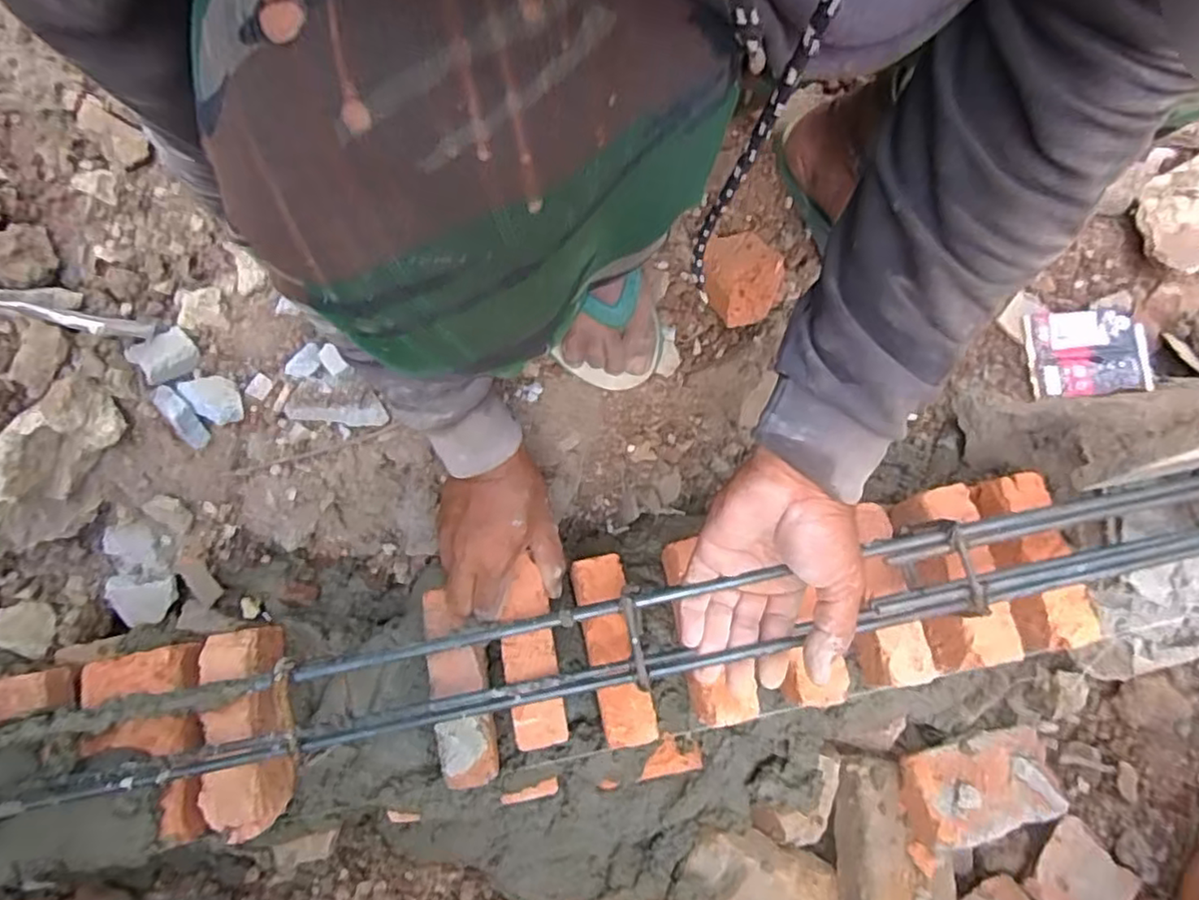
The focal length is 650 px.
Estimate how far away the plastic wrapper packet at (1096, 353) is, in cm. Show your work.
Opposite edges: (1026, 353), (1149, 353)
Physical span ≈ 12.9 cm
Apparent span = 1149 - 1026 = 123 px
Depth = focal length × physical span / apparent span = 650 × 12.9 / 123 = 68.2 cm
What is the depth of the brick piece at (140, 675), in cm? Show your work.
Opposite edges: (80, 687), (197, 663)
Physical span ≈ 10.3 cm
Apparent span = √((197 - 80)² + (687 - 663)²) = 119 px
Depth = focal length × physical span / apparent span = 650 × 10.3 / 119 = 56.3 cm
